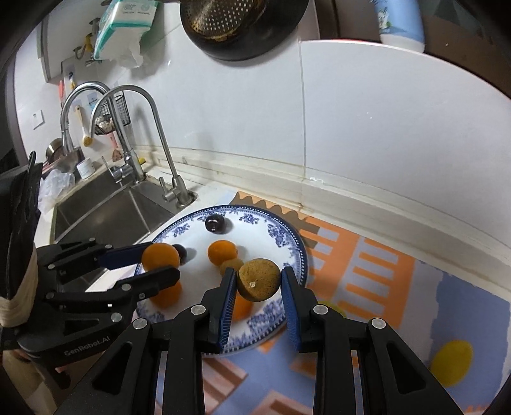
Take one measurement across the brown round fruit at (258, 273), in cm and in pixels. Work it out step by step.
Actual span ≈ 2.6 cm
Opposite edges: (258, 258), (258, 301)
Apparent span = 301 - 258 = 43 px
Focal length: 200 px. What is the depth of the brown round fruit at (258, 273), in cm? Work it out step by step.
Depth = focal length · actual span / apparent span = 200 · 2.6 / 43 = 12.1 cm
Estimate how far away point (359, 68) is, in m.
0.15
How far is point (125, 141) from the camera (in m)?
0.44
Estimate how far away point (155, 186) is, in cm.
46.9
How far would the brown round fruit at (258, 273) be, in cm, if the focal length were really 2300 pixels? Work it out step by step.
Depth = focal length · actual span / apparent span = 2300 · 2.6 / 43 = 139.1 cm
